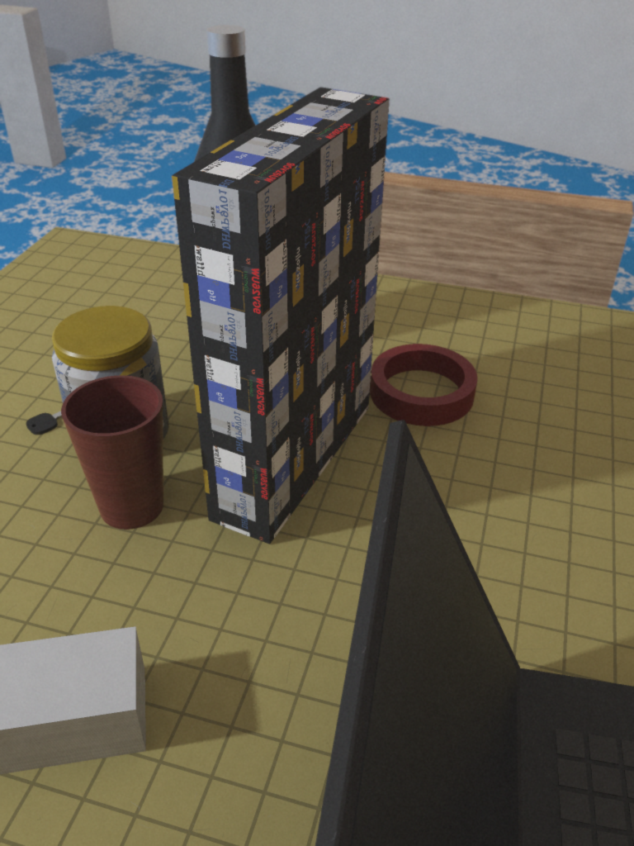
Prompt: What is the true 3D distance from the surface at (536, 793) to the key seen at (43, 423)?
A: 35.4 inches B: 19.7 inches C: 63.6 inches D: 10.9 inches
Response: B

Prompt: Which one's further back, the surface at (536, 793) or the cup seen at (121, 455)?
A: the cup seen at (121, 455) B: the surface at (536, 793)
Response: A

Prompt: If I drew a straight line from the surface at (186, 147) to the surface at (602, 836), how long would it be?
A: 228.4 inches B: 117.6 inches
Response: B

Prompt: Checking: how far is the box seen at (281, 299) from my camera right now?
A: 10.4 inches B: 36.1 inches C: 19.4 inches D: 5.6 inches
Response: C

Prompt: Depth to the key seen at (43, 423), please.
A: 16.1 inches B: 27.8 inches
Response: B

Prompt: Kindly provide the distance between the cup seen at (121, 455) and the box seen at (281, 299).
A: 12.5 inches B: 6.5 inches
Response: B

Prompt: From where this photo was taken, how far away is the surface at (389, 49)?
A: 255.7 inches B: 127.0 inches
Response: B

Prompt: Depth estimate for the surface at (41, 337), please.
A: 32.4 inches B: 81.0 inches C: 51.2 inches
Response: A

